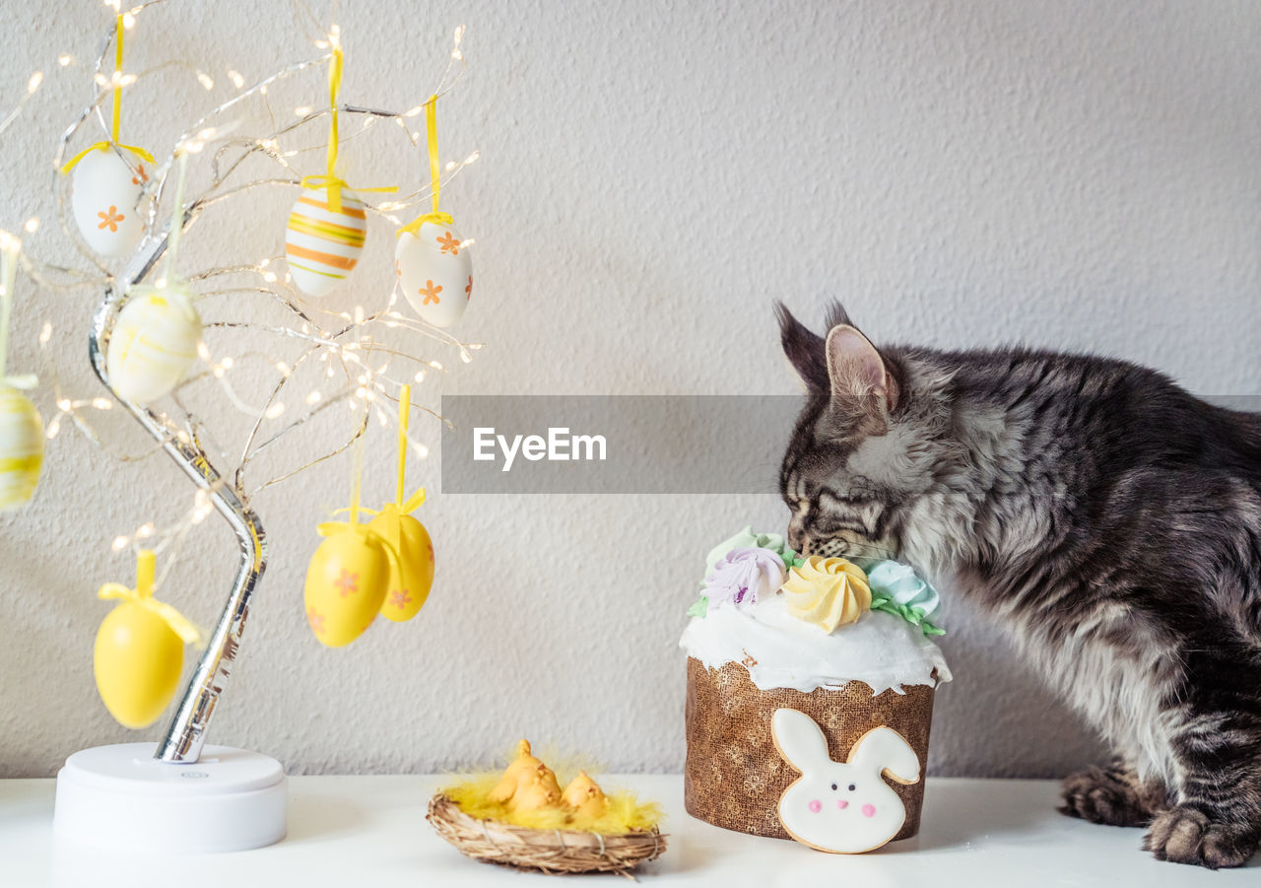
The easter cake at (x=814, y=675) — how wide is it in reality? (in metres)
0.119 metres
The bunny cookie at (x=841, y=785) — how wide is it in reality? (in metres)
0.067 metres
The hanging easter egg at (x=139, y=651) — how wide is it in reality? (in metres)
0.039 metres
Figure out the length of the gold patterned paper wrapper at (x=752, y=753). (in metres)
0.118 metres
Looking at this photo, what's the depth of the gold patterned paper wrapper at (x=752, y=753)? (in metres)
0.772 metres
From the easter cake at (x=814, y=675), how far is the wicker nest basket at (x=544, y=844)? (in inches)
6.0 inches
